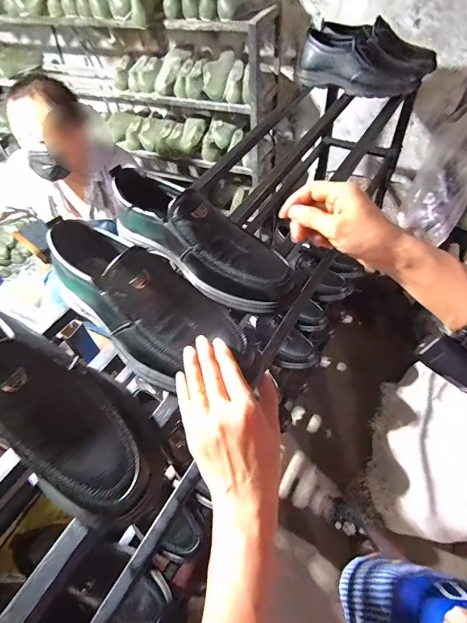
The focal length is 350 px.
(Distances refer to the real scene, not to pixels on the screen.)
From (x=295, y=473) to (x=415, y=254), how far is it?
3.705 ft

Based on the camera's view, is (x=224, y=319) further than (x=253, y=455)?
Yes

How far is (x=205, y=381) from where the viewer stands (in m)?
0.309

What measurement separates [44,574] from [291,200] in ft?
1.329

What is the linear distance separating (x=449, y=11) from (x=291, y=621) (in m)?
1.705

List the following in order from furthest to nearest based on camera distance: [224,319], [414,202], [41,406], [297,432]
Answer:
[297,432] → [414,202] → [224,319] → [41,406]

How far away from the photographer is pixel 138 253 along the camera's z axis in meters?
0.369

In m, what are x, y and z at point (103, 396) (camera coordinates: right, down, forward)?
(-0.121, 0.079, 0.324)

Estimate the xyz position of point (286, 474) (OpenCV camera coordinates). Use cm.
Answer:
(18.9, 58.7, 125.5)

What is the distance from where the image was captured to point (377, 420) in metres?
1.161

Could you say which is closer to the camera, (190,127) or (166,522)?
(166,522)

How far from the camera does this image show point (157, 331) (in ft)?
1.168

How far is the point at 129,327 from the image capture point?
363 millimetres

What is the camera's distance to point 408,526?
1.035 m

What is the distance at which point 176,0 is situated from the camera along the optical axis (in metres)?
1.010

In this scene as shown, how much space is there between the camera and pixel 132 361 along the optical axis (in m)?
0.380

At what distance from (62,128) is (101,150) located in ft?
0.494

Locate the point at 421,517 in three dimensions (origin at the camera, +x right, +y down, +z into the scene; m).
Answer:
(0.546, 0.597, 1.011)

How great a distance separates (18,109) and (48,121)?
0.072 m

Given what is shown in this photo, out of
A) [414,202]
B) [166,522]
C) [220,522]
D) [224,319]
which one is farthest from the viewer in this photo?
[414,202]

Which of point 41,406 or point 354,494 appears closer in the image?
point 41,406

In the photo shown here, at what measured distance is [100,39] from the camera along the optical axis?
4.793 ft

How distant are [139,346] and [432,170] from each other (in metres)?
1.137
